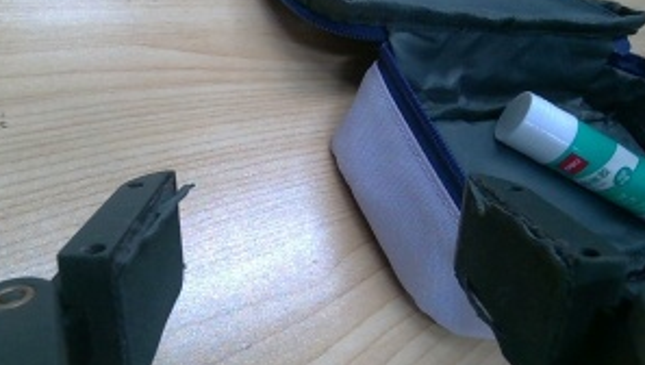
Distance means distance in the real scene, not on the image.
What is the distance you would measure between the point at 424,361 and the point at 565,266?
10.3cm

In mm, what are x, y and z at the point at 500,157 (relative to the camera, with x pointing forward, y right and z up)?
(229, 83, 11)

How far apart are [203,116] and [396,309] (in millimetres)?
100

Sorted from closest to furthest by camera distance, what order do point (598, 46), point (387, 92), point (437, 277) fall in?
point (437, 277) → point (387, 92) → point (598, 46)

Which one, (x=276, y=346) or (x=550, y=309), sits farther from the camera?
(x=276, y=346)

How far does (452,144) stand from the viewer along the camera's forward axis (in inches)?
8.57

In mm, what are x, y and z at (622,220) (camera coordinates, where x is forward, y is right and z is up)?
(240, 147, -19)

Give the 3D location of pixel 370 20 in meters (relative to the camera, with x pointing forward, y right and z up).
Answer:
(0.199, 0.019, 0.066)

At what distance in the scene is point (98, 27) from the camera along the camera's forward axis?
0.179 metres

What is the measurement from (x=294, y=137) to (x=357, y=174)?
0.103 ft

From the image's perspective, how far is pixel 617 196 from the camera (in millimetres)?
232

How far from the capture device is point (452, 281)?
152 mm

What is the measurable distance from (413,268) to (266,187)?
59mm

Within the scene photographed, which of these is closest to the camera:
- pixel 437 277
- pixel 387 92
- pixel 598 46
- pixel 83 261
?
pixel 83 261

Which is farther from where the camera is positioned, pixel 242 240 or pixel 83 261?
pixel 242 240

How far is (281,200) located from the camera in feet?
0.562

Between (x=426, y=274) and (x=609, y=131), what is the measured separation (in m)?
0.192

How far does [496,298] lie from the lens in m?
0.090

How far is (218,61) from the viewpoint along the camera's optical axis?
0.641 feet

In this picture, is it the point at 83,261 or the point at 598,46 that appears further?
the point at 598,46

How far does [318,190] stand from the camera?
0.182m

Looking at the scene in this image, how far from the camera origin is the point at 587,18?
0.257 metres
